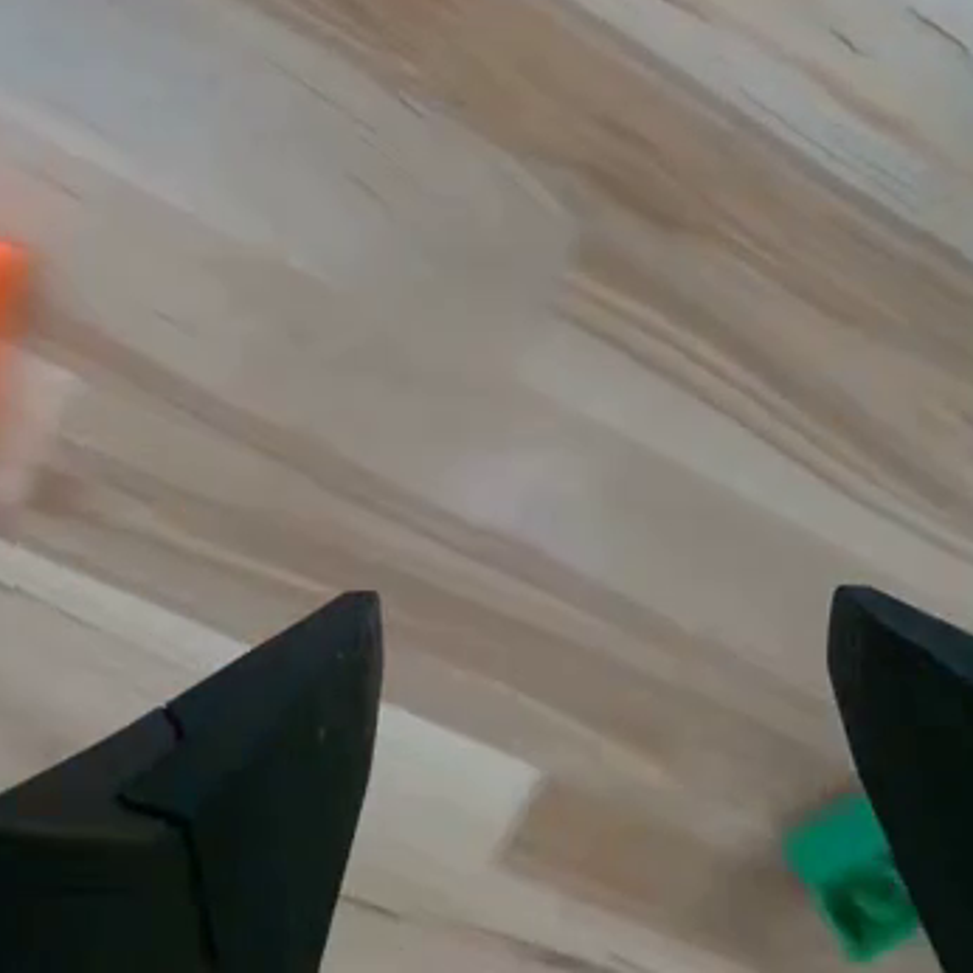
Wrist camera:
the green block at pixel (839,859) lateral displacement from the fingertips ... right 7 centimeters
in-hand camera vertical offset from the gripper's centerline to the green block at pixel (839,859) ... down 13 centimeters
